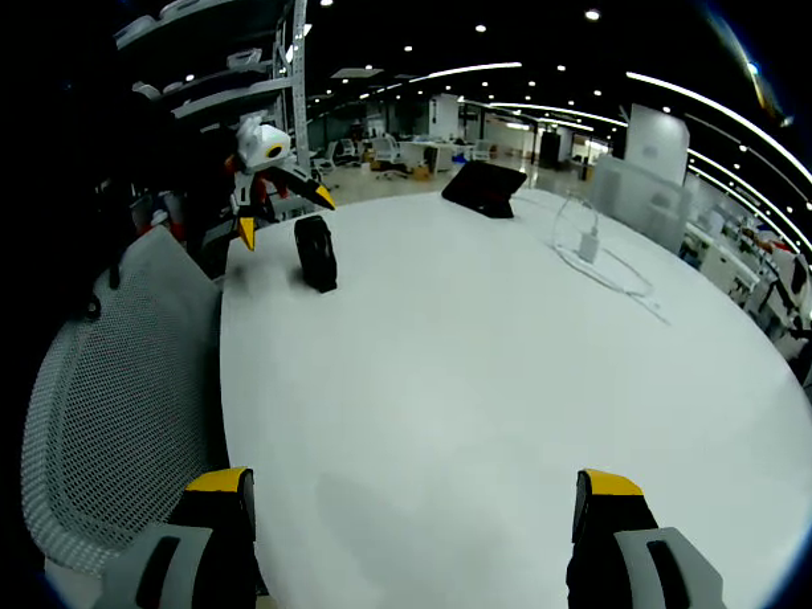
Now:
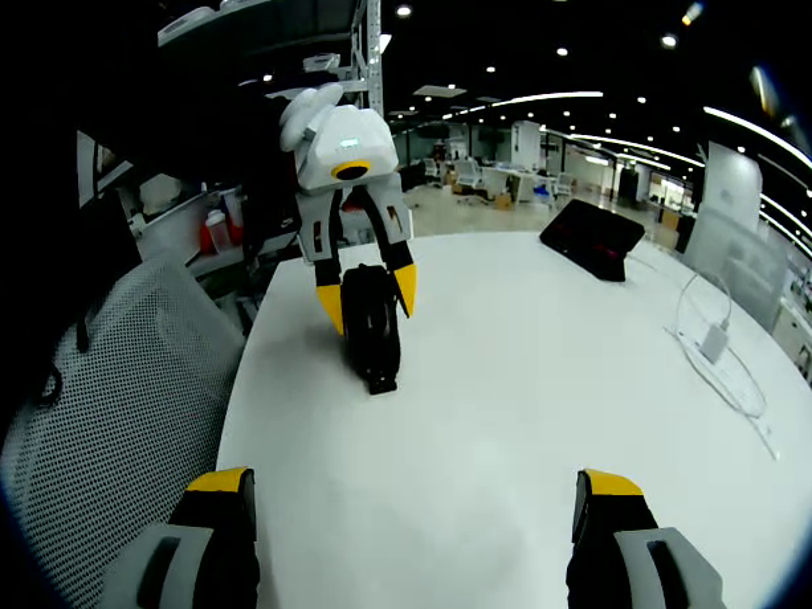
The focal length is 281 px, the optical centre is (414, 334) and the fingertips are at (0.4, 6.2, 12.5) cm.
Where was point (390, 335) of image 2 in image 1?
[329, 255]
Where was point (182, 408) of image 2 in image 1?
[179, 357]
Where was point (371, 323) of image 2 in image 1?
[317, 245]
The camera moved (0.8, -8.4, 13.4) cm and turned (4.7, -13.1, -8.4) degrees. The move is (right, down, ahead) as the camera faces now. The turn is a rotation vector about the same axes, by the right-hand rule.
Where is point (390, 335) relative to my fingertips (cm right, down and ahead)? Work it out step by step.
Same point in image 1: (329, 255)
Lens distortion: too large to triangulate
Estimated depth ≈ 23.7 cm
Right of the camera = (x - centre x) · depth / focal length = (390 - 414) · 23.7 / 281 = -2.0 cm
Down from the camera = (y - centre y) · depth / focal length = (335 - 334) · 23.7 / 281 = 0.1 cm
From the fingertips = (right, down, depth) - fingertips = (-2.0, 0.1, 23.7) - (0.4, 6.2, 12.5) = (-2.4, -6.1, 11.2) cm
Would the fingertips close on that exact spot? no
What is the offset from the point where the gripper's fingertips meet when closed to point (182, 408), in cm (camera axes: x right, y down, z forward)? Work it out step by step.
Same point in image 1: (179, 357)
Lens distortion: too large to triangulate
Estimated depth ≈ 18.9 cm
Right of the camera ≈ -21.7 cm
Down from the camera ≈ 6.9 cm
From the fingertips = (right, down, depth) - fingertips = (-21.7, 6.9, 18.9) - (0.4, 6.2, 12.5) = (-22.1, 0.7, 6.4) cm
Would the fingertips close on that exact spot? no
